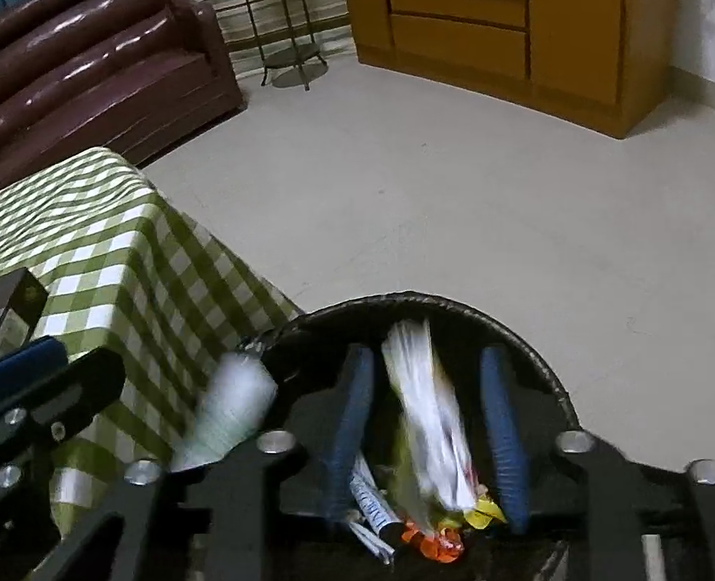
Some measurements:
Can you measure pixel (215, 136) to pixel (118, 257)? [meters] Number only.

1.679

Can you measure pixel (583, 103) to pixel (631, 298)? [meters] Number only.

0.696

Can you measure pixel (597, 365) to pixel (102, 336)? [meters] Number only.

0.739

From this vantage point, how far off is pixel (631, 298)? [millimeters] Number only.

754

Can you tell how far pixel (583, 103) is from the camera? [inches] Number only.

44.0

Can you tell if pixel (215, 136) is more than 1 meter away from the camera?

Yes

